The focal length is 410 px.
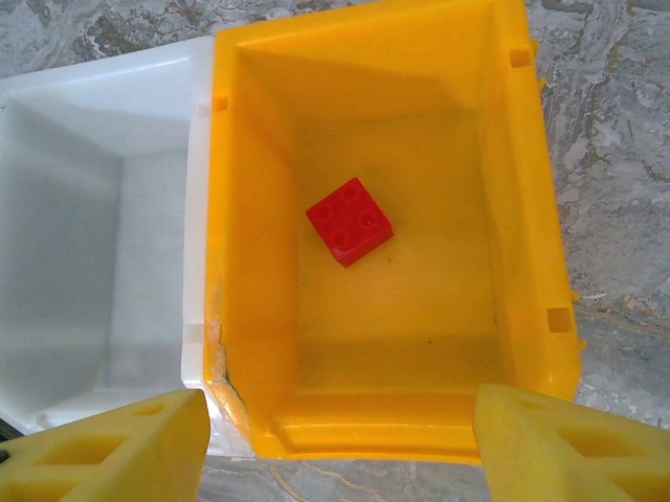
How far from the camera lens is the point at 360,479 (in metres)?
0.201

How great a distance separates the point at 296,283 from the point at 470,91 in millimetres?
130

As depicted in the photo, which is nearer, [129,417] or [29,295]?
[129,417]

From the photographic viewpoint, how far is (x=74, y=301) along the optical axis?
0.223 meters

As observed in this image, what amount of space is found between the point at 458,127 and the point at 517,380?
0.424ft

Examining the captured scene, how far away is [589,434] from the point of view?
0.071 metres

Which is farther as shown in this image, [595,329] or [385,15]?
[595,329]

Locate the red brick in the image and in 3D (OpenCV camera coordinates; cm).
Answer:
[350,222], at (0.7, -1.4, 20.0)

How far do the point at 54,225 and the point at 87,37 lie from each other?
0.168 m

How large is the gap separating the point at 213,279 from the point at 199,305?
11 millimetres

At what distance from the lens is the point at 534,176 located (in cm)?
13.0

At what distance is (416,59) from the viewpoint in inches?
6.89

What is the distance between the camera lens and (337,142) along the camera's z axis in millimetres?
229

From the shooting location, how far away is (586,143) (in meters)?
0.202

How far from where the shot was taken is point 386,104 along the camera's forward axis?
0.209 metres

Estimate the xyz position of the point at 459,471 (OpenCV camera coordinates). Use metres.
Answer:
(0.058, 0.104, 0.191)

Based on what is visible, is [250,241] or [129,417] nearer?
[129,417]

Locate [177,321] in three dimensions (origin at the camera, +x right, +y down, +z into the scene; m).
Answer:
(-0.092, 0.041, 0.237)
